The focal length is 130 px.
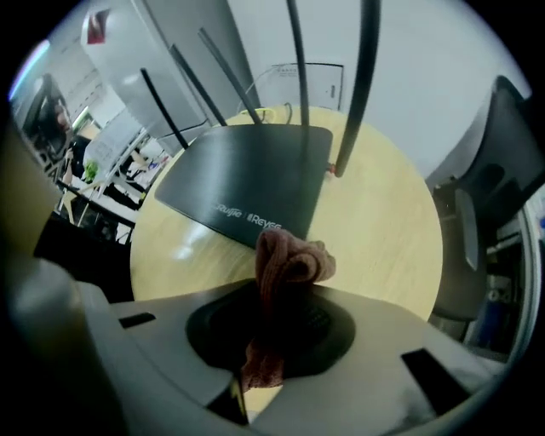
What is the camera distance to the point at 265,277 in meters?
0.086

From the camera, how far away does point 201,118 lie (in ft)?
1.377

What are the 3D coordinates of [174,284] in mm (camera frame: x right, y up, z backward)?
(-142, -101, -143)

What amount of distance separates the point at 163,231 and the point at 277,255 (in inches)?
8.51

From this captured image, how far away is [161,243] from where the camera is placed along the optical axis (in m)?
0.173

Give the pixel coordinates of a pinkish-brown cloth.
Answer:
(288,261)

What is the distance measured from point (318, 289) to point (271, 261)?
0.038 meters

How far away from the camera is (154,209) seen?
0.697 feet

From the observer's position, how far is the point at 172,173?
169 mm

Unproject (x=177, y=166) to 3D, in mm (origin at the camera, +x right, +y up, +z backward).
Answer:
(-156, 79, -174)

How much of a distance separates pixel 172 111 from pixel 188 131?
118 millimetres

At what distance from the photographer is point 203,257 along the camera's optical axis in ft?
0.494

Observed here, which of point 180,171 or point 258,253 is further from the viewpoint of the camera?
point 180,171

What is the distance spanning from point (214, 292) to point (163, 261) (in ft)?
0.546

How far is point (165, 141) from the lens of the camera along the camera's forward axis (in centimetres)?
56.8

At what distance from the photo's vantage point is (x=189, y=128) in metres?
0.453
